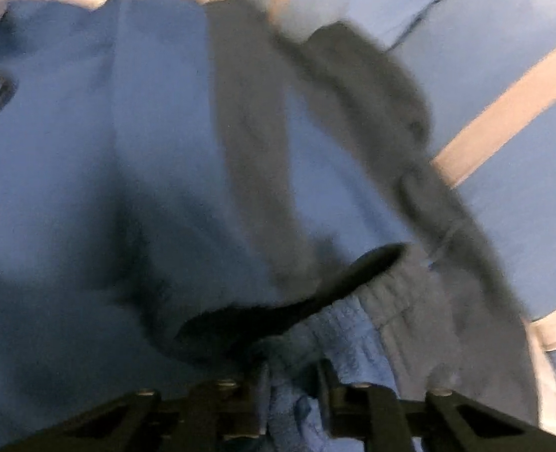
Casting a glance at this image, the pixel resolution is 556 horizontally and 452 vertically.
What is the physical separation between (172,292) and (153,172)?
9.9 centimetres

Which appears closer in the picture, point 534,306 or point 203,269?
point 203,269

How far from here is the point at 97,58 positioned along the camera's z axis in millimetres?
322

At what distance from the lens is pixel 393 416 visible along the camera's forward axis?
74 millimetres

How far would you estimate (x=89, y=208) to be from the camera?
22.8cm

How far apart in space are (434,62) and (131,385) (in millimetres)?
454

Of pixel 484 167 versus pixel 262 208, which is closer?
pixel 262 208

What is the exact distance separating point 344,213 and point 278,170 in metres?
0.067

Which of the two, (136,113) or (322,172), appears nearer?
(136,113)

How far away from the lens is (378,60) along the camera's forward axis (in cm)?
41.7

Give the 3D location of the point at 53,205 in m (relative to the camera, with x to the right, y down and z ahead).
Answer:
(-0.148, -0.019, 0.219)

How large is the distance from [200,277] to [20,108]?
0.222m

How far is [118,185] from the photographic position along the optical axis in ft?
0.813

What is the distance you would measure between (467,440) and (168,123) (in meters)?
0.290

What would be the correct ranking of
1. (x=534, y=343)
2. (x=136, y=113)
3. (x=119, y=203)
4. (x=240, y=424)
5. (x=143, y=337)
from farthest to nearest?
(x=534, y=343) → (x=136, y=113) → (x=119, y=203) → (x=143, y=337) → (x=240, y=424)

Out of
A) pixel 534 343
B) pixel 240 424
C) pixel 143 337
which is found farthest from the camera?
pixel 534 343

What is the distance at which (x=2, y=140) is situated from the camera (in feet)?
0.741

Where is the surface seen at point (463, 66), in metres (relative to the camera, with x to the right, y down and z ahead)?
(0.213, -0.196, 0.381)

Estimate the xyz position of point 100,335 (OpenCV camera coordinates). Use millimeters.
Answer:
(-92, 54, 174)

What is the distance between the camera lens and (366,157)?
385 millimetres

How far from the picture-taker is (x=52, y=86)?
27.9 centimetres

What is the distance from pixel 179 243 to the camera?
0.695ft

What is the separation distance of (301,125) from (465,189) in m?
0.198
